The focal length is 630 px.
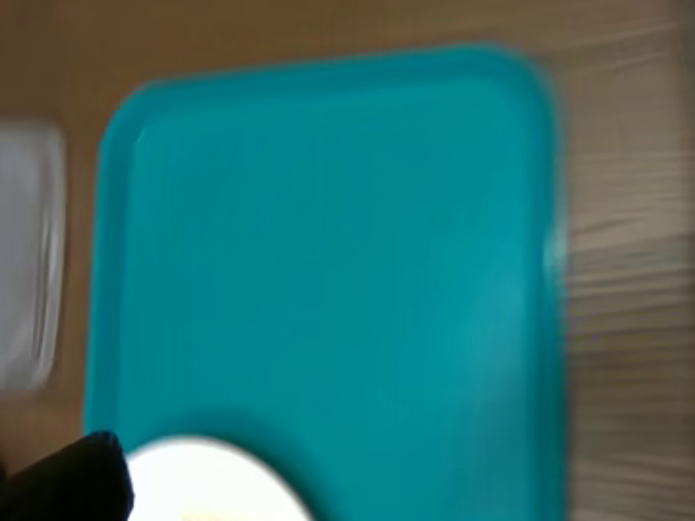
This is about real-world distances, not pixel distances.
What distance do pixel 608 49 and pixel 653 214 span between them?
3.61 inches

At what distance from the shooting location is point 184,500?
403mm

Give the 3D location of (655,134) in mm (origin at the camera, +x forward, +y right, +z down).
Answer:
(304, 158, -65)

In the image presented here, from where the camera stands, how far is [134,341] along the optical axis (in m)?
0.436

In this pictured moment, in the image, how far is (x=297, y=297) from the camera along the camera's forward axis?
15.21 inches

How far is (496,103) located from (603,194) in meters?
0.077

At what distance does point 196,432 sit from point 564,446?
0.226 metres

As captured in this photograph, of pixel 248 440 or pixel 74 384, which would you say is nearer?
pixel 248 440

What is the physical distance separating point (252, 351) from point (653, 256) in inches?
9.40

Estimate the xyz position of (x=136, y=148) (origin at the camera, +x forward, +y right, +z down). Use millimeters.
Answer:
(444, -142, -77)

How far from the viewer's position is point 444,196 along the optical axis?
350 millimetres

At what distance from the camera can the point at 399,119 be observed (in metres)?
0.364

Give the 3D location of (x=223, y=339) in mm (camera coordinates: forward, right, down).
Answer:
(407, -76, 49)

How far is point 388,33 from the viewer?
0.372 meters

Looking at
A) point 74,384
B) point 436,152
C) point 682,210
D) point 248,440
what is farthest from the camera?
point 74,384

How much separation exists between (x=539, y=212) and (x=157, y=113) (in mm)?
266

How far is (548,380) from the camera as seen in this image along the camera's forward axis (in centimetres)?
31.3

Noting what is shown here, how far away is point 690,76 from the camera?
29.8 cm

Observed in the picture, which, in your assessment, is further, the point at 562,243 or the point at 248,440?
the point at 248,440

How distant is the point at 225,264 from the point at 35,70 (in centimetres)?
23.0

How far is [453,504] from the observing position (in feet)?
1.106

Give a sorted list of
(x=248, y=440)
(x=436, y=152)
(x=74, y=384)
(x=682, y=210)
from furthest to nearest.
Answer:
1. (x=74, y=384)
2. (x=248, y=440)
3. (x=436, y=152)
4. (x=682, y=210)

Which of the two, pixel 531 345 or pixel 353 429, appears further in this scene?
pixel 353 429
